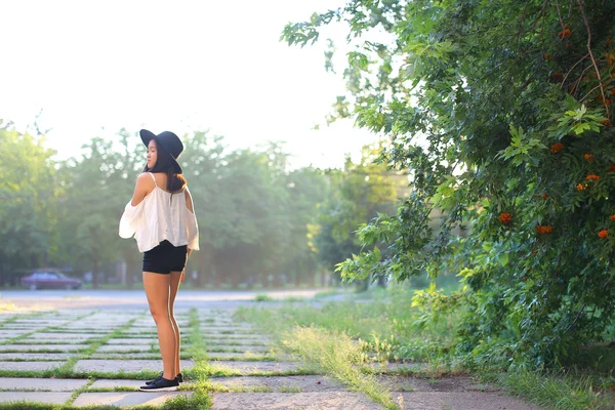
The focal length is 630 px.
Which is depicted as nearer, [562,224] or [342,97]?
[562,224]

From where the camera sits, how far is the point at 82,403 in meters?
3.70

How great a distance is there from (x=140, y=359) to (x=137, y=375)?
110 cm

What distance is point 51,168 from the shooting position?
1259 inches

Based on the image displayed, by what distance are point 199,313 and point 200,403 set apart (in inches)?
380

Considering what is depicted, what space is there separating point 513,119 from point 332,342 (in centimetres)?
299

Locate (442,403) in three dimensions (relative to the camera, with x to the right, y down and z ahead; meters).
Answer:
(0.83, 1.23, 3.90)

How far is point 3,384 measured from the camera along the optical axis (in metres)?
4.26

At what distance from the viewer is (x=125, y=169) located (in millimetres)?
38781

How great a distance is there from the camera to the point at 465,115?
11.8 feet

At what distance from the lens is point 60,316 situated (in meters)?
11.0

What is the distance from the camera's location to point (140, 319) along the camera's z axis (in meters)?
11.0

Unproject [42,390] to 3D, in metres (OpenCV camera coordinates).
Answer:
(-1.72, 1.20, 4.09)

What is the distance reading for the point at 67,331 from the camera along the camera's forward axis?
26.7ft

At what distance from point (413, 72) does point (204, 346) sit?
4.18 meters

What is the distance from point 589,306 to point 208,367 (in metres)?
3.09

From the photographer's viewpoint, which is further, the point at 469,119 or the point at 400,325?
the point at 400,325

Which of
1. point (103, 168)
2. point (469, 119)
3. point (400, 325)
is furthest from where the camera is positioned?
point (103, 168)

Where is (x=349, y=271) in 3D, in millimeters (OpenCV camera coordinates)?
(294, 468, 4465)

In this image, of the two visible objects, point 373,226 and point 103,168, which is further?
point 103,168

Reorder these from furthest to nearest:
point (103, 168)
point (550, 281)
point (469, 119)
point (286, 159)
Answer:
point (286, 159) → point (103, 168) → point (550, 281) → point (469, 119)

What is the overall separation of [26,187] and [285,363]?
1587 centimetres

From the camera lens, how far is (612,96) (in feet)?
11.1
